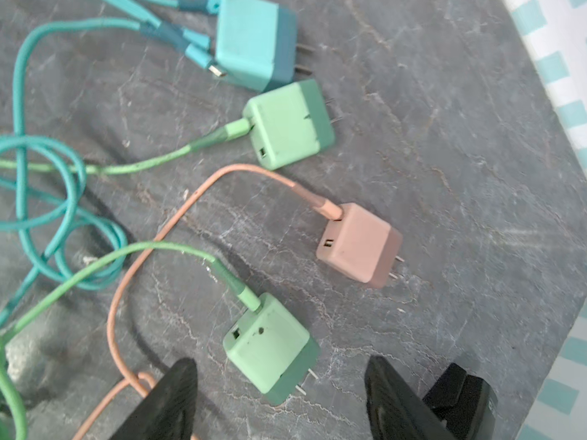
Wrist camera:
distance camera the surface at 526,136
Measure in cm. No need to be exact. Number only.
30
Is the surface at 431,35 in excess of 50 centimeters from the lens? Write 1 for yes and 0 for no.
0
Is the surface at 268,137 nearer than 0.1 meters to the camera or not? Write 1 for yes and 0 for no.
0
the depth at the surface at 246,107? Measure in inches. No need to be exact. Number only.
7
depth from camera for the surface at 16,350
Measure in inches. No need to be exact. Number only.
5
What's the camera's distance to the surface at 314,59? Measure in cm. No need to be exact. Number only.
21
